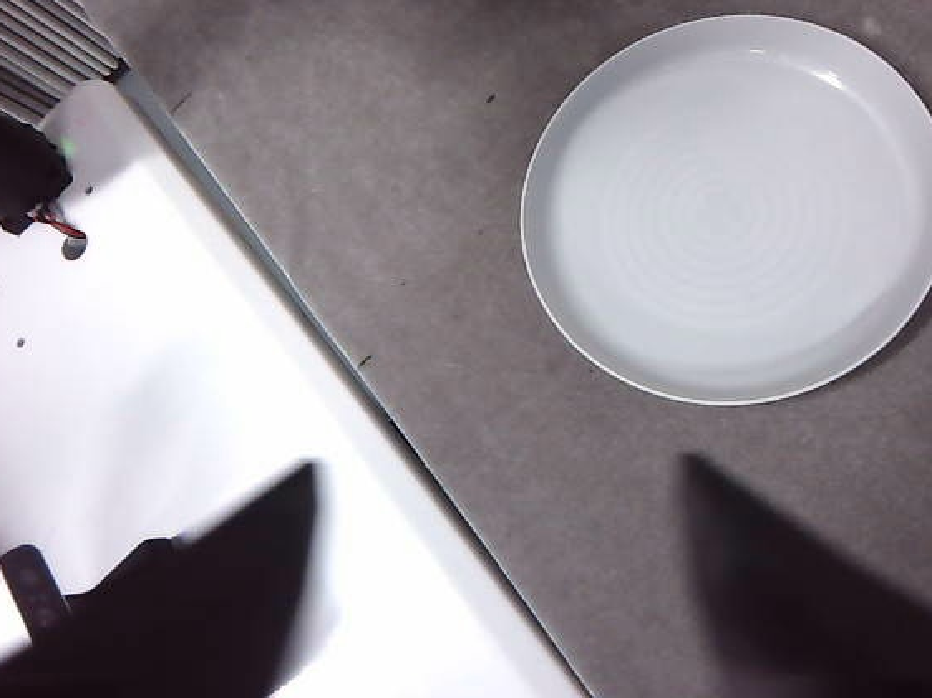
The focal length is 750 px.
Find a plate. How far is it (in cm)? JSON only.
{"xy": [737, 201], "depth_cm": 35.0}
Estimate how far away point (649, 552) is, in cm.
32.9
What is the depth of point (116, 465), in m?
0.430
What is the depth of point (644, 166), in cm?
36.8
